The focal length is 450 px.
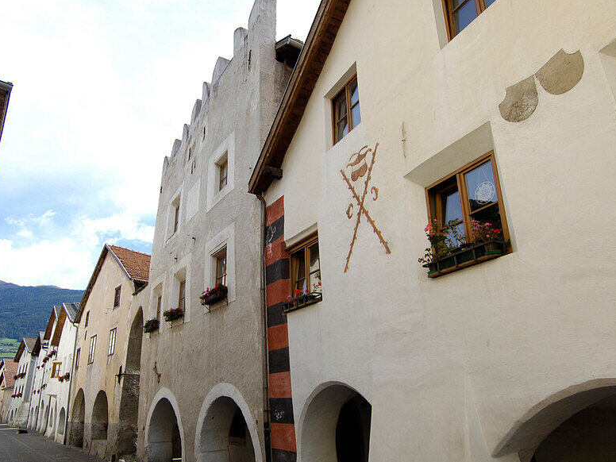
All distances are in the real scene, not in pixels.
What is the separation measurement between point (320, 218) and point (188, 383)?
612 cm

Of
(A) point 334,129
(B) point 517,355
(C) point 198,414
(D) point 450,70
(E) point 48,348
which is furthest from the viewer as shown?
(E) point 48,348

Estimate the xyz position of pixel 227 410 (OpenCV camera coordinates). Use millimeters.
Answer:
(-1862, 4131, 10059)

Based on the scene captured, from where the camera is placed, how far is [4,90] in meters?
8.31

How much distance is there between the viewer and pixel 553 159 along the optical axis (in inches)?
163

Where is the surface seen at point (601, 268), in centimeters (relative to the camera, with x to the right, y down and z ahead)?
(219, 29, 364)

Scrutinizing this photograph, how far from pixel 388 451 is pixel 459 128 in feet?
12.0

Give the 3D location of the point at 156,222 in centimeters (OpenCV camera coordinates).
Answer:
(-558, -30, 1612)

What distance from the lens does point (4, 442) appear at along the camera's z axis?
2336 cm

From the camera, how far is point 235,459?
12.7 metres

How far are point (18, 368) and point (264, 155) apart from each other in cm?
5275

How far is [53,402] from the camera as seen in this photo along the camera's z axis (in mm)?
27317

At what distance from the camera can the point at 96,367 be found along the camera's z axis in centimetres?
1974

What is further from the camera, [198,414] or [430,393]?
[198,414]

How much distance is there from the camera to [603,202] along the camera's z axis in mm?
3712

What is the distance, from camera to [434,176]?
5573mm

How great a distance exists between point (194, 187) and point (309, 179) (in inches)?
249

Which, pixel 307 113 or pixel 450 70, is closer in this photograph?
pixel 450 70

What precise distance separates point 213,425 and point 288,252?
469 centimetres

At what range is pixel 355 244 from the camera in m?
6.40

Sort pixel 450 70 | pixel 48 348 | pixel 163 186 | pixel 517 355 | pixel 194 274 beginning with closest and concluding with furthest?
pixel 517 355 → pixel 450 70 → pixel 194 274 → pixel 163 186 → pixel 48 348

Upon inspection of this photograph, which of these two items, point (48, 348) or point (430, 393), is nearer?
point (430, 393)

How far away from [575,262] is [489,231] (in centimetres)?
85
